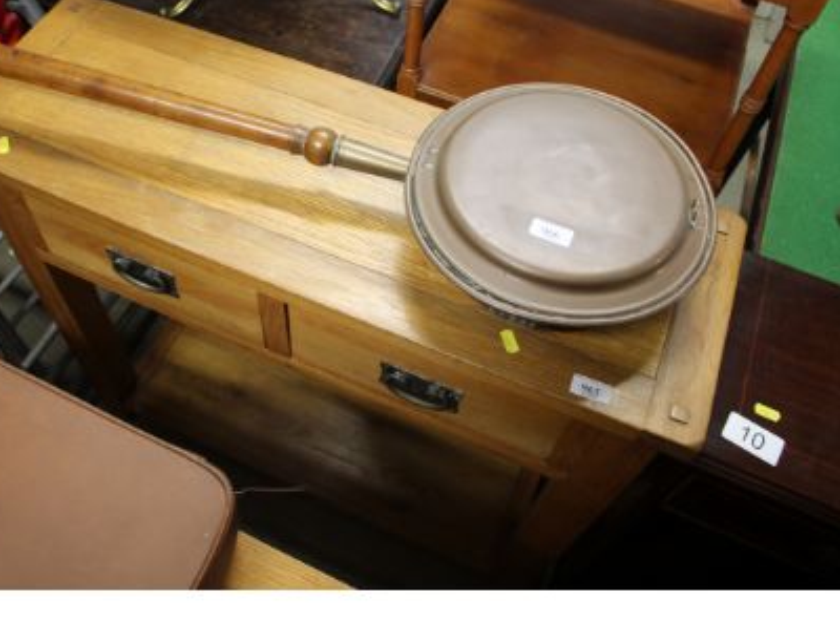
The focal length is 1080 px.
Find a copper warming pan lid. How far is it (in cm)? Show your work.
Pixel: (561, 204)
Opposite edges: (410, 166), (712, 244)
Size in the image = sqrt((712 - 410)^2 + (244 - 166)^2) = 312 px
True size ≈ 28.2 cm
Depth = focal length * true size / size in the image = 1080 * 28.2 / 312 = 97.6 cm
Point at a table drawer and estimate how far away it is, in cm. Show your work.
Pixel: (475, 391)
Opposite edges: (292, 328), (555, 444)
Size in the image = sqrt((555 - 292)^2 + (444 - 328)^2) = 287 px
True size ≈ 30.8 cm
Depth = focal length * true size / size in the image = 1080 * 30.8 / 287 = 115.9 cm
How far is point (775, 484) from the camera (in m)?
1.117
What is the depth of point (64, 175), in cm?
115.4
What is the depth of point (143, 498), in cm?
104.6
